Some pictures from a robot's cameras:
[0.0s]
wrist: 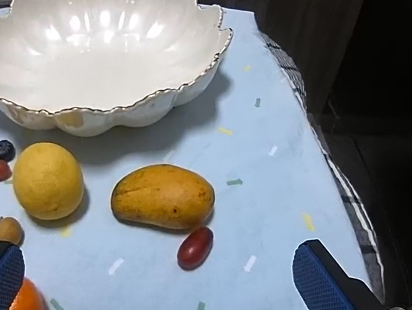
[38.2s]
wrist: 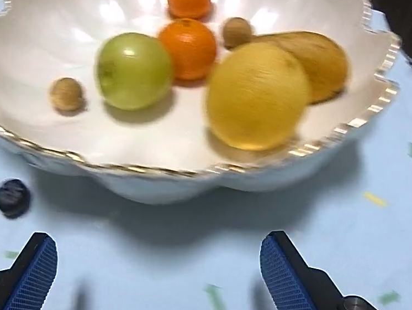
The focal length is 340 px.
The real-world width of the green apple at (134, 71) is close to 4.8 cm.
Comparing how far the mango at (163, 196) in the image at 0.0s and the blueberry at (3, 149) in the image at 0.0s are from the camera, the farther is the blueberry.
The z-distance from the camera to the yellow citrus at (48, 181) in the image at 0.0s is 22.5 cm.
